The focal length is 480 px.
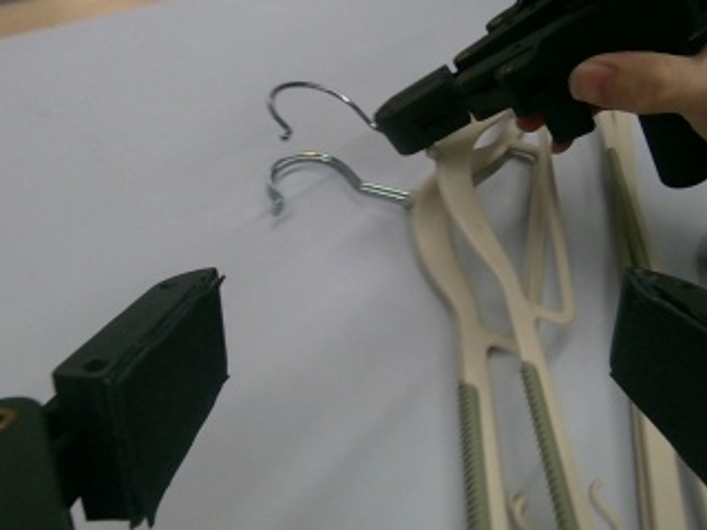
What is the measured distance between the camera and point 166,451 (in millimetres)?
76

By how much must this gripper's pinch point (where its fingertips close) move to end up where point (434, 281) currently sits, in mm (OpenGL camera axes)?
(26, -1, -120)

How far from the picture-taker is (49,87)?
12.06 inches

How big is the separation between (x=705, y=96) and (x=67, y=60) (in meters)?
0.364

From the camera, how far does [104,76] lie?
0.320m

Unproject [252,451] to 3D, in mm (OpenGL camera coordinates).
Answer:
(-37, -69, -179)

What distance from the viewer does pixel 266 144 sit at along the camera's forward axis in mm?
291

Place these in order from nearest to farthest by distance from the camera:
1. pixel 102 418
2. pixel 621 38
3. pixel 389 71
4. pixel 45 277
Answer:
pixel 102 418 → pixel 621 38 → pixel 45 277 → pixel 389 71

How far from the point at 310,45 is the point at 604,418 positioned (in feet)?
1.058

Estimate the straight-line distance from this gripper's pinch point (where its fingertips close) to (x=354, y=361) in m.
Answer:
0.100

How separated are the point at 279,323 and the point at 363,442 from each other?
0.064 m

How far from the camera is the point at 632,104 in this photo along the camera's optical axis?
0.560ft

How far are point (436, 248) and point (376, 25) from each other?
0.824 ft

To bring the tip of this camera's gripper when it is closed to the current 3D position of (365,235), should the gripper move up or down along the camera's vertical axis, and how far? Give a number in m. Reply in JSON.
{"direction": "up", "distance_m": 0.023}

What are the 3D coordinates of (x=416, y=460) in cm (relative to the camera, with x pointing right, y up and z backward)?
(2.4, -7.5, -18.2)

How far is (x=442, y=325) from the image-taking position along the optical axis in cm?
22.1

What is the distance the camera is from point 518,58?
18.5 centimetres

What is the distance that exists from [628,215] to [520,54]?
0.464 feet

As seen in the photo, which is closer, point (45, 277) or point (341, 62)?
point (45, 277)

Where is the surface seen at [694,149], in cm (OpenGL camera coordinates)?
(15.2, 5.2, -20.7)

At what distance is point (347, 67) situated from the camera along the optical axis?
1.168 ft

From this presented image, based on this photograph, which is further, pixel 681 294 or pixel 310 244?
pixel 310 244

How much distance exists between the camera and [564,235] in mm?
264

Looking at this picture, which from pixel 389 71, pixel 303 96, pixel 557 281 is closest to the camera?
pixel 557 281

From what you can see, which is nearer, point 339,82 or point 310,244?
point 310,244

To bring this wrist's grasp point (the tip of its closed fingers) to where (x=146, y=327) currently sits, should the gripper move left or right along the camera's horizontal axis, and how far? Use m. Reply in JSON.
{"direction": "left", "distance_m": 0.045}

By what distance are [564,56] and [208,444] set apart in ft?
0.642
